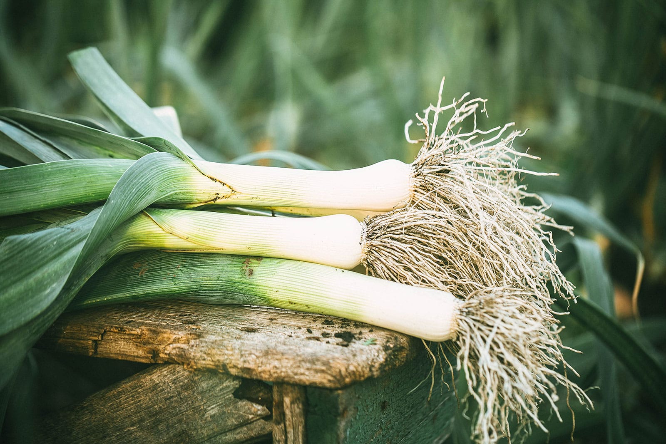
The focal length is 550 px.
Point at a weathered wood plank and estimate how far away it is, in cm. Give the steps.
Pixel: (234, 341)
Opposite edges: (50, 327), (413, 354)
Span in the image = sqrt((413 - 50)**2 + (354 - 327)**2) = 364 px
True span ~ 24.7 cm
Distance from the camera = focal length * true span / span in the image = 550 * 24.7 / 364 = 37.3 cm
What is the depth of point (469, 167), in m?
0.410
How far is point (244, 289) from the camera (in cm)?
39.8
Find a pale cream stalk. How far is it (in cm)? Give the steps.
Pixel: (315, 186)
Opposite edges: (197, 166), (411, 187)
Span in the image = sqrt((411 - 197)**2 + (187 - 166)**2) = 215 px
True span ~ 16.1 cm
Distance from the camera = focal length * true span / span in the image = 550 * 16.1 / 215 = 41.2 cm
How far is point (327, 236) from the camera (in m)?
0.389
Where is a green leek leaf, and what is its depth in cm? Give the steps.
Pixel: (123, 100)
Opposite edges: (70, 53), (200, 157)
Span in the image = sqrt((200 - 70)**2 + (157 - 53)**2) = 166 px
True span ~ 15.0 cm
Distance from the camera = focal length * true span / span in the image = 550 * 15.0 / 166 = 49.7 cm
